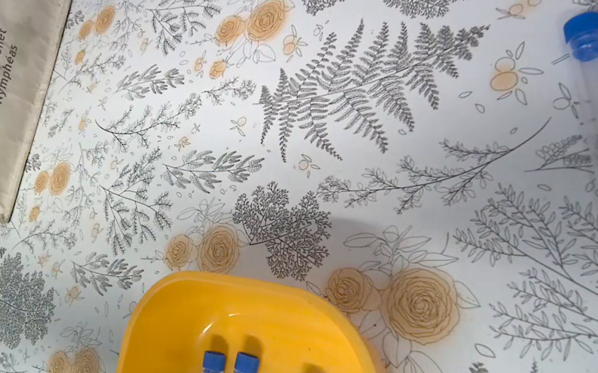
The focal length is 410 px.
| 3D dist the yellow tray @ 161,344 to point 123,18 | 38.6 centimetres |
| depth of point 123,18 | 48.2 centimetres |
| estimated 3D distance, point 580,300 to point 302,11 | 26.1 centimetres |
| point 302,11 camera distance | 35.8 centimetres |
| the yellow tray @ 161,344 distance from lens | 26.7 centimetres |
